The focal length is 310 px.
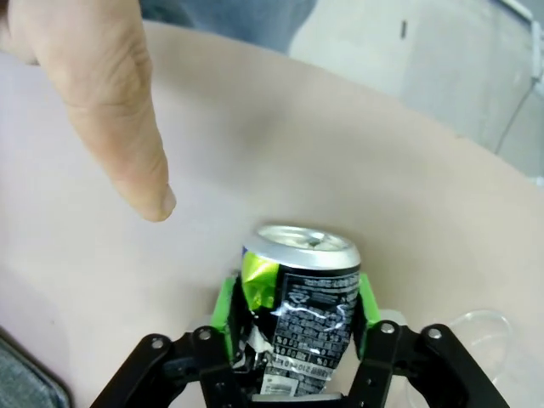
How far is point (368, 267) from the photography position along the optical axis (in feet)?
0.528

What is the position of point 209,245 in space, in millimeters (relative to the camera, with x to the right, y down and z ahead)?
(-32, 17, 161)

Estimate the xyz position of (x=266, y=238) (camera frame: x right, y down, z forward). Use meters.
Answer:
(-0.002, 0.011, 0.130)

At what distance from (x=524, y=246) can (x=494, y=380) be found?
0.106m

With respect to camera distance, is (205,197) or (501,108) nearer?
(205,197)

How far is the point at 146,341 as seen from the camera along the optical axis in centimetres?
10.0

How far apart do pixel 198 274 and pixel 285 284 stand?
6.6 centimetres

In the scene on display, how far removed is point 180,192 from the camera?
6.26 inches

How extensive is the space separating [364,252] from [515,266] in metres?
0.115

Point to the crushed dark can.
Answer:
(304, 299)

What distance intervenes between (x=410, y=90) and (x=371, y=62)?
181mm

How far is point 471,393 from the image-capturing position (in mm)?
68

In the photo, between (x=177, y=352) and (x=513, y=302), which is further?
(x=513, y=302)

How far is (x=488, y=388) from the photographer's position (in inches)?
2.68

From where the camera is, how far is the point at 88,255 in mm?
163

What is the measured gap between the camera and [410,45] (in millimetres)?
1022

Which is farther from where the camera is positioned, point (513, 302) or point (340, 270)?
point (513, 302)

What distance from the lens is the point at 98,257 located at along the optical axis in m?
0.163
